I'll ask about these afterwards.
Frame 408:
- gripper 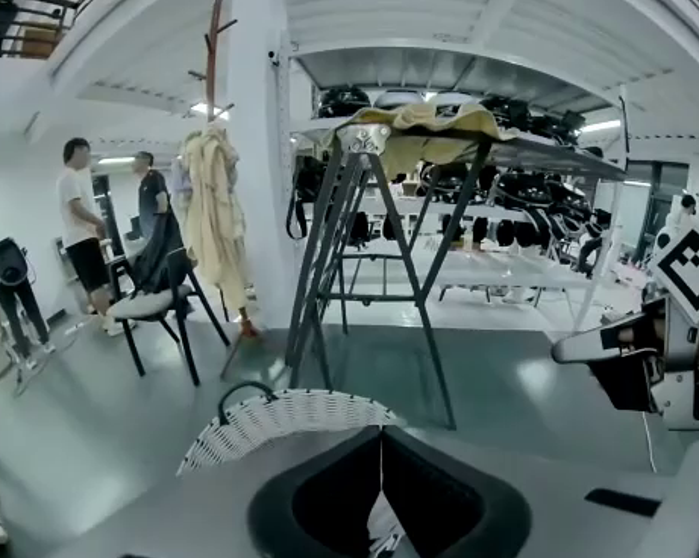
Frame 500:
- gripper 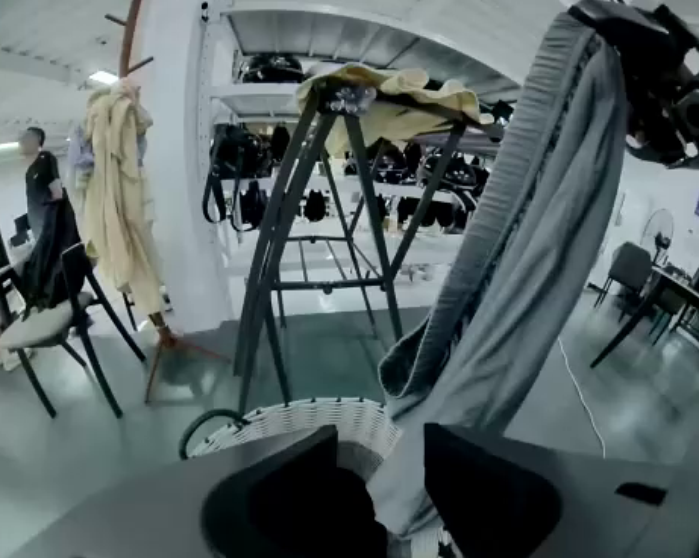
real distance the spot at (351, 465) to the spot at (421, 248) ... 137.7 centimetres
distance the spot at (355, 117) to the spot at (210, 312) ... 114.1 centimetres
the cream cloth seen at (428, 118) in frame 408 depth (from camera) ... 34.8 centimetres
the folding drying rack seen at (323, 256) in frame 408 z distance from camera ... 49.6 centimetres
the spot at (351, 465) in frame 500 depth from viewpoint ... 44.2 centimetres
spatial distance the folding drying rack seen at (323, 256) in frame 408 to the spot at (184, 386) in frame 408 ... 109.6 centimetres
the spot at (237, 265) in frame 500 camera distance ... 117.3 centimetres
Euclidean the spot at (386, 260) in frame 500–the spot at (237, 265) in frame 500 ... 96.8 centimetres
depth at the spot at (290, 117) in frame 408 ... 107.3 centimetres
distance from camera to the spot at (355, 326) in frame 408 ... 140.2 centimetres
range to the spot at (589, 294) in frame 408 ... 108.1 centimetres
